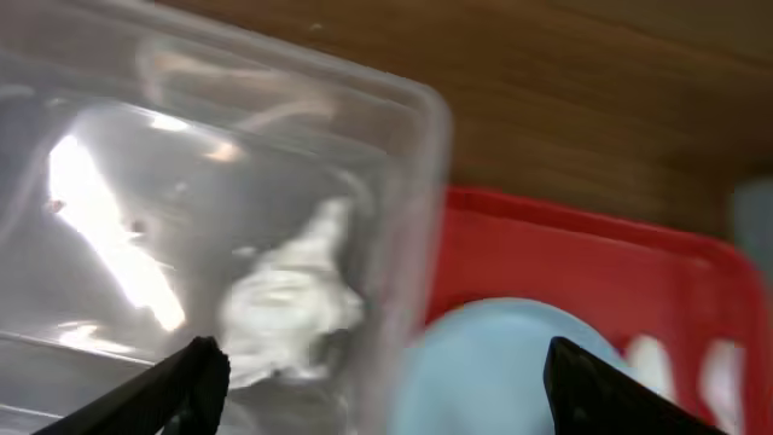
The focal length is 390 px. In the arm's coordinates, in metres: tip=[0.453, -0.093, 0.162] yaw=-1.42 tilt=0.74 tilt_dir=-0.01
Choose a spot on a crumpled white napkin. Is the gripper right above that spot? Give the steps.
Crumpled white napkin: at (296, 296)
Spot straight below the gripper: (346, 337)
Gap right in the image: about -0.031 m
Gap up in the image: about 0.023 m
Image right, in the arm's axes = (cos(yaw), sin(yaw)) = (cos(-1.42), sin(-1.42)) = (0.150, -0.989)
Image up, in the arm's axes = (-sin(yaw), cos(yaw)) = (0.989, 0.150)
Move = gap right * image right + gap up * image up = -0.031 * (0.150, -0.989) + 0.023 * (0.989, 0.150) = (0.018, 0.034) m
Goal = tip + move = (0.453, -0.093) + (0.018, 0.034) = (0.471, -0.059) m
Distance to move = sqrt(0.018^2 + 0.034^2) = 0.038 m
Lined up (within 0.02 m)? 0.038 >= 0.02, so no
